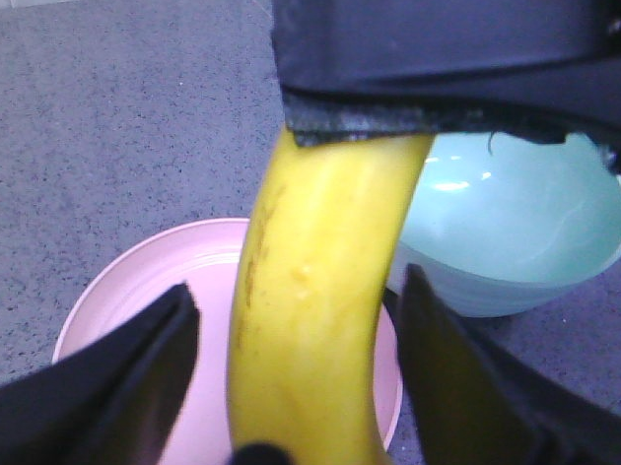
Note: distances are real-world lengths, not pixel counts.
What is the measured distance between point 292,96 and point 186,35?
0.510 metres

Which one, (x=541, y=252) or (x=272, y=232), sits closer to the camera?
(x=272, y=232)

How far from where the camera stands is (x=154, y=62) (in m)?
0.505

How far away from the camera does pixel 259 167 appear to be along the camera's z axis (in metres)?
0.424

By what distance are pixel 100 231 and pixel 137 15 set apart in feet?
1.083

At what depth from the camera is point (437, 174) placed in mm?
411

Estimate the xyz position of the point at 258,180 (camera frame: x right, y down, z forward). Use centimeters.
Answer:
(-4.4, -4.4, 41.3)

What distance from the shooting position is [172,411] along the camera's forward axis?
0.110 metres

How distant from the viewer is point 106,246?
13.78 inches

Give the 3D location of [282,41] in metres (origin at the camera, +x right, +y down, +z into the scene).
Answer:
(-0.006, -0.038, 0.094)

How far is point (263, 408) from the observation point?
11.1 cm

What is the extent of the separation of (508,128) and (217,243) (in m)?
0.272

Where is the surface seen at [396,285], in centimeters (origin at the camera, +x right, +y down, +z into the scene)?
(5.3, 3.2, 29.8)

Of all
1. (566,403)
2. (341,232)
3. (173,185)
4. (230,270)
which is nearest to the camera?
(566,403)

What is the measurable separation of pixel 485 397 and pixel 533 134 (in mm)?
51

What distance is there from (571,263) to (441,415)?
254 mm

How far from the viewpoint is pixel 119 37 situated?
527 millimetres

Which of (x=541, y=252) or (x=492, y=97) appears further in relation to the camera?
(x=541, y=252)

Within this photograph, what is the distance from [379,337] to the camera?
1.023ft

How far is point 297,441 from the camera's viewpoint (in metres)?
0.111

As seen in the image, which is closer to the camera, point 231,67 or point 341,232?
point 341,232

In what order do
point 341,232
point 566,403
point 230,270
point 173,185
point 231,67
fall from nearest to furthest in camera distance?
point 566,403, point 341,232, point 230,270, point 173,185, point 231,67

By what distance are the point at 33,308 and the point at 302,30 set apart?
11.65 inches
